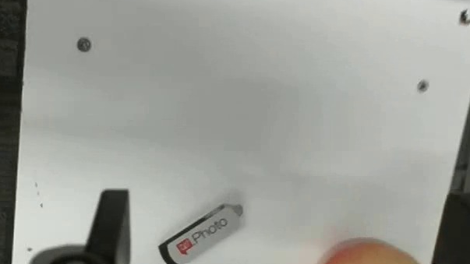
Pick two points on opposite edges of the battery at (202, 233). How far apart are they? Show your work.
True size: about 6.1 cm
Edges: (163, 260), (242, 208)
Apparent size = sqrt((242 - 163)^2 + (260 - 208)^2) = 95 px
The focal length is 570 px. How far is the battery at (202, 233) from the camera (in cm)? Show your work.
Depth = focal length * true size / apparent size = 570 * 6.1 / 95 = 36.6 cm
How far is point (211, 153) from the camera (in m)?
0.361
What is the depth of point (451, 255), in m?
0.154
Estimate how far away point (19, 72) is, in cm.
107.8
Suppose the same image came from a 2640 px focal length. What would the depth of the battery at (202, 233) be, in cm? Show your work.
Depth = focal length * true size / apparent size = 2640 * 6.1 / 95 = 169.5 cm
